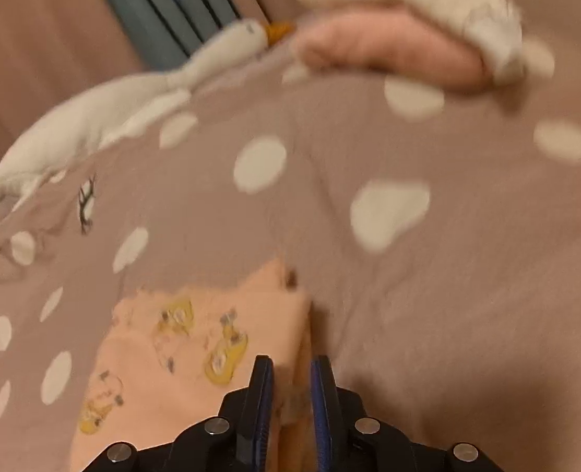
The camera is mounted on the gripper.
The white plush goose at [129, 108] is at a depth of 0.621 meters.
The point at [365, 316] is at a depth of 0.181 meters.
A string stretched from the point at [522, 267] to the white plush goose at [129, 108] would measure 0.747 meters.
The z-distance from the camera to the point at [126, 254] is 0.392 meters.
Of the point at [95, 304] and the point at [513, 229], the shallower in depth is the point at [513, 229].
